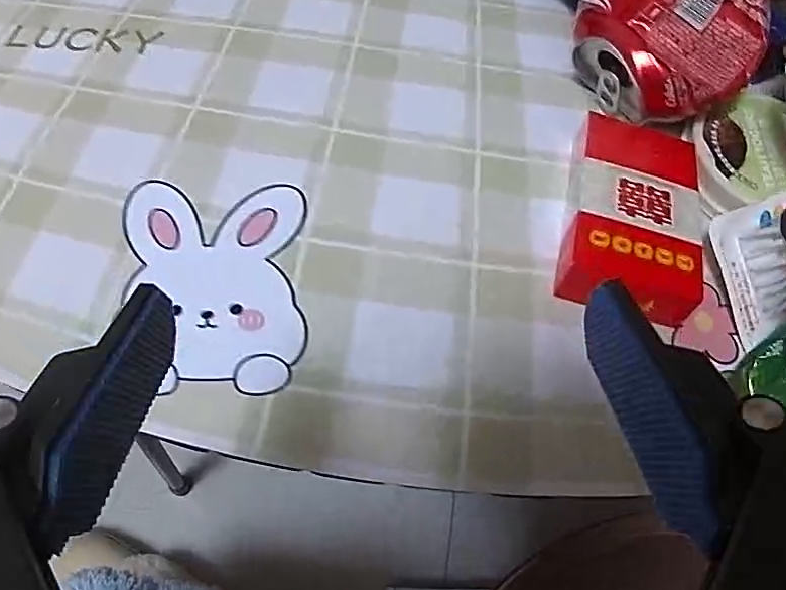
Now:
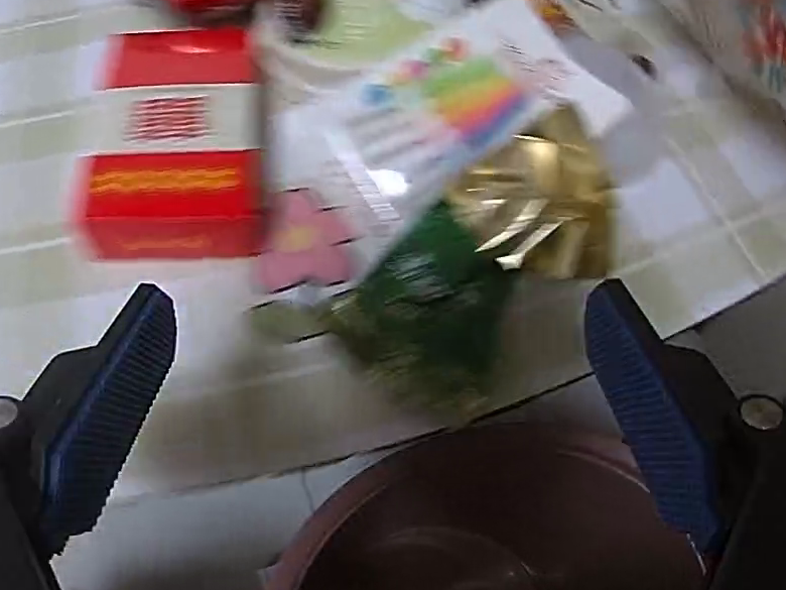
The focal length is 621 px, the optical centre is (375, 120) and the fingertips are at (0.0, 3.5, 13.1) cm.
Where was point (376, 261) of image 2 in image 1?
[750, 351]
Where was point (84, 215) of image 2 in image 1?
[570, 259]
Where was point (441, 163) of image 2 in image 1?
out of view
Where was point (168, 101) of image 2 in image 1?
[642, 186]
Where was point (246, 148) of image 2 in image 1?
[697, 243]
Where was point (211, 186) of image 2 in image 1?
[673, 266]
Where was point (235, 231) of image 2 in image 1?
[679, 305]
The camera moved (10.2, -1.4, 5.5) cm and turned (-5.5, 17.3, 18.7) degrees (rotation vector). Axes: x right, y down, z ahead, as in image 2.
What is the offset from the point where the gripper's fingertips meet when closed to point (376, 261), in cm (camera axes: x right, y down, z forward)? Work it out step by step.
In image 1: (750, 351)
Lens distortion: too large to triangulate
Depth ≈ 18.5 cm
Right of the camera = (x − centre x) × depth ÷ focal length = (376 − 375) × 18.5 ÷ 621 = 0.0 cm
Down from the camera = (y − centre y) × depth ÷ focal length = (261 − 120) × 18.5 ÷ 621 = 4.2 cm
Offset = (right, down, depth) − fingertips = (0.0, 4.2, 18.5) − (0.0, 3.5, 13.1) = (0.0, 0.7, 5.4) cm
Is that point where the fingertips would close? no
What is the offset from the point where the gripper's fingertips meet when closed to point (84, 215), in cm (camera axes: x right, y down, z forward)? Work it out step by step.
In image 1: (570, 259)
Lens distortion: too large to triangulate
Depth ≈ 16.8 cm
Right of the camera ≈ -8.6 cm
Down from the camera ≈ 2.8 cm
Offset = (right, down, depth) − fingertips = (-8.6, 2.8, 16.8) − (0.0, 3.5, 13.1) = (-8.6, -0.7, 3.7) cm
Is that point where the fingertips would close? no
